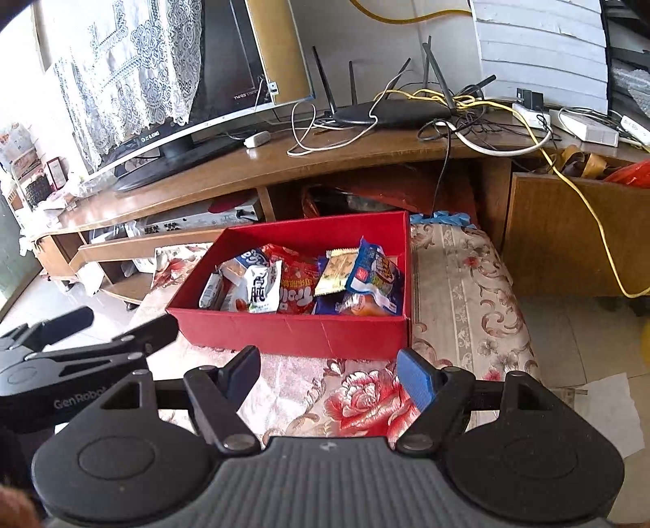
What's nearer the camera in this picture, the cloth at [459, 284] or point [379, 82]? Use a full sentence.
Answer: Measured from the camera, the closer of the cloth at [459, 284] and point [379, 82] is the cloth at [459, 284].
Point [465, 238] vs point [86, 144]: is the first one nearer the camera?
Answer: yes
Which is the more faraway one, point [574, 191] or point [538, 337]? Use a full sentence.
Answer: Depth comparison of point [574, 191] and point [538, 337]: the farther is point [538, 337].
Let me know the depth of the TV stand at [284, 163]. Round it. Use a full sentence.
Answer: The distance from the camera to the TV stand at [284, 163] is 46 centimetres.
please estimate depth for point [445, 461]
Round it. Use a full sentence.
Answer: Measured from the camera, point [445, 461] is 5 centimetres away.
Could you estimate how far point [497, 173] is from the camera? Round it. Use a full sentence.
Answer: From where the picture was taken, point [497, 173] is about 46 centimetres away.
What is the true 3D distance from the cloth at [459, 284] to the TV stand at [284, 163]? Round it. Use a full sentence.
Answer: The cloth at [459, 284] and the TV stand at [284, 163] are 32 centimetres apart.
